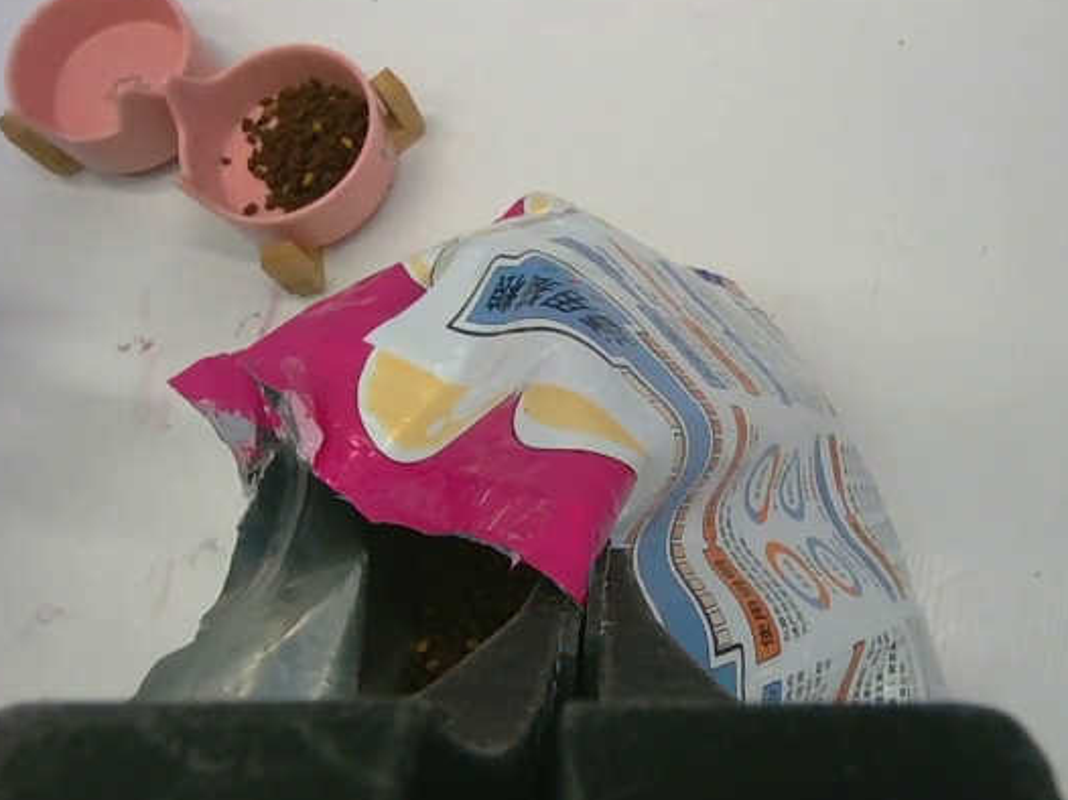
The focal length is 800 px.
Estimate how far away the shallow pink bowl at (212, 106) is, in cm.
50.0
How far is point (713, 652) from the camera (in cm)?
19.8
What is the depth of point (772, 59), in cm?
53.4
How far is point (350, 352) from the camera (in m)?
0.192
